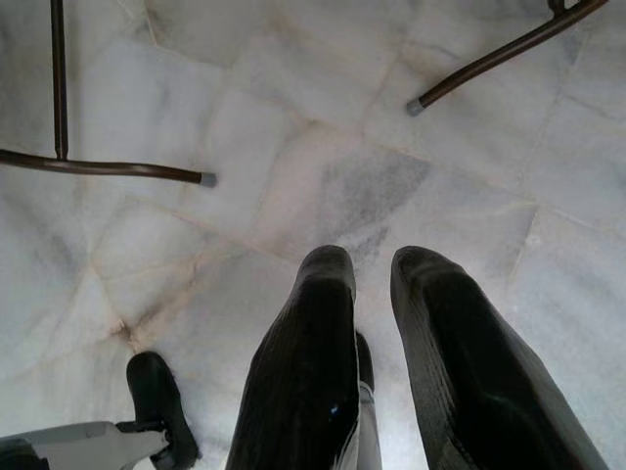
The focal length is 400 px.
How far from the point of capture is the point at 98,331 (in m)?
0.70

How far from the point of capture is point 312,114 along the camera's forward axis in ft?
2.39

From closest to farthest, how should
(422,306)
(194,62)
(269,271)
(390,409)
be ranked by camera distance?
(422,306)
(390,409)
(269,271)
(194,62)

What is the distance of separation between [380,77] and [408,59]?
61 millimetres

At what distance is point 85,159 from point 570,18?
848 mm

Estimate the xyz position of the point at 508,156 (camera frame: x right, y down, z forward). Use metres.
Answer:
(0.326, -0.126, 0.668)

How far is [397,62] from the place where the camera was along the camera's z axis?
2.387 feet

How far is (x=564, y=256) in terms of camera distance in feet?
2.06

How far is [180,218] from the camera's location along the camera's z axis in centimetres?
71.9

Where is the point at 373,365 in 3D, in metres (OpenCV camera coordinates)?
(0.093, 0.214, 0.629)

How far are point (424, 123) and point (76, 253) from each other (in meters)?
0.68

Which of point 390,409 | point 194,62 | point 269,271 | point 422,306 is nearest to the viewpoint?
point 422,306

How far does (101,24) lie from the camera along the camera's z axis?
0.85 meters

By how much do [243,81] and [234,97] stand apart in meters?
0.04

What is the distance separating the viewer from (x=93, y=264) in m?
0.72

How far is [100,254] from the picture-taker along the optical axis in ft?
2.38

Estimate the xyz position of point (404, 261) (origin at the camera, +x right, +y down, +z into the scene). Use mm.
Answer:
(20, 7, 91)

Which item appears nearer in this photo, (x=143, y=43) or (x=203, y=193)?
(x=203, y=193)

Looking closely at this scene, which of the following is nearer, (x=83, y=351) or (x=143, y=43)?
(x=83, y=351)

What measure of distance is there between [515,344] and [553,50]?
814 mm

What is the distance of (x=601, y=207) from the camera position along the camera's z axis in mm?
635

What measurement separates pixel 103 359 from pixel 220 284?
244 mm

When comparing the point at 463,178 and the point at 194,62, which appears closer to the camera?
the point at 463,178
